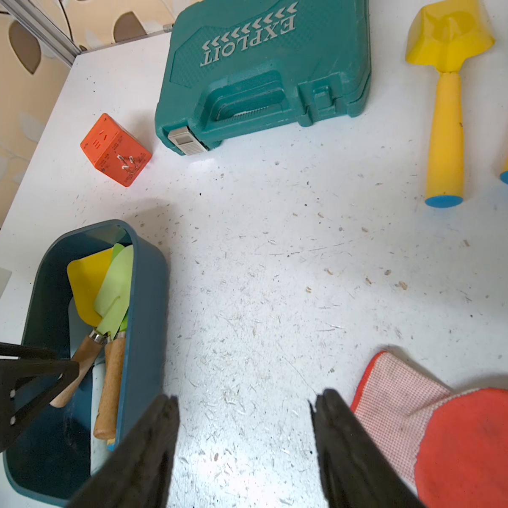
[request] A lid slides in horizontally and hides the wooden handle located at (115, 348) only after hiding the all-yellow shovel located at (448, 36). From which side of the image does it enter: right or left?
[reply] Right.
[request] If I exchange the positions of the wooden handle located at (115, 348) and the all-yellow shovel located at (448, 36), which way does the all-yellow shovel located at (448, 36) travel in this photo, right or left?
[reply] Left.
